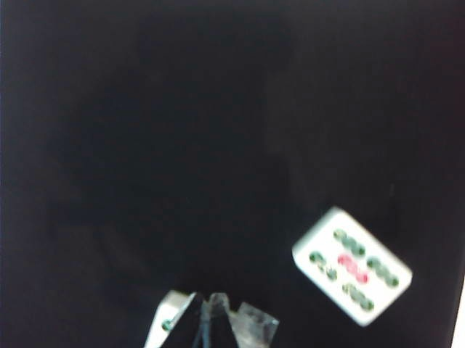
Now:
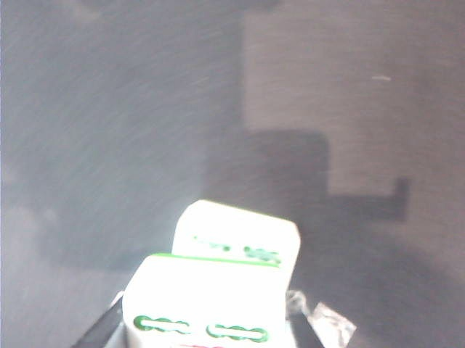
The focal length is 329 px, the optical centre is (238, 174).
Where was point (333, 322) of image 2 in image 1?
out of view
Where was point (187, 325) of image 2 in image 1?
out of view
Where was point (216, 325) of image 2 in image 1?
out of view
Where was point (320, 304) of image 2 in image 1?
out of view
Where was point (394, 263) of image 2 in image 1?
out of view
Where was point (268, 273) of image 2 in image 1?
out of view
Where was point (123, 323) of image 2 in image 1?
on the gripper
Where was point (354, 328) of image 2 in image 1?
out of view
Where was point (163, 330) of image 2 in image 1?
out of view
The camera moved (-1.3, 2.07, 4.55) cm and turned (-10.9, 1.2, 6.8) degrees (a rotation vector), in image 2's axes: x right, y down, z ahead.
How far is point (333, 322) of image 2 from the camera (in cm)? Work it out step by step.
Same point in image 1: out of view, so can't triangulate
Estimated depth ≈ 15.2 cm
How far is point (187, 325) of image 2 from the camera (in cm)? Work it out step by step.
Same point in image 1: out of view, so can't triangulate
Estimated depth ≈ 8.9 cm
